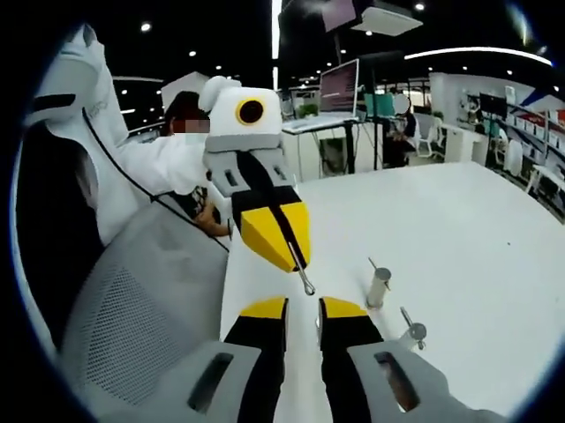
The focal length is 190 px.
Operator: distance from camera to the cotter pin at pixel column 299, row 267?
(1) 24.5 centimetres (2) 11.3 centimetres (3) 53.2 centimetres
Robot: 2
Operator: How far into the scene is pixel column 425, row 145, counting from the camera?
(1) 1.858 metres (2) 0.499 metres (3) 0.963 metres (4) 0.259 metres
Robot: 1
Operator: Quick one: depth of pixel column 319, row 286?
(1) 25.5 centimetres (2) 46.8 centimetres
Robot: 1
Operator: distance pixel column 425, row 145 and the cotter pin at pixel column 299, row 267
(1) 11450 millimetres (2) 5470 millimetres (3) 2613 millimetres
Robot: 3
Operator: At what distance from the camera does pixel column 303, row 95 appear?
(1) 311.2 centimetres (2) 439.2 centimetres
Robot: 2
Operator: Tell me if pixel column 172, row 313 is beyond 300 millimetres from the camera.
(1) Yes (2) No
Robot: 2
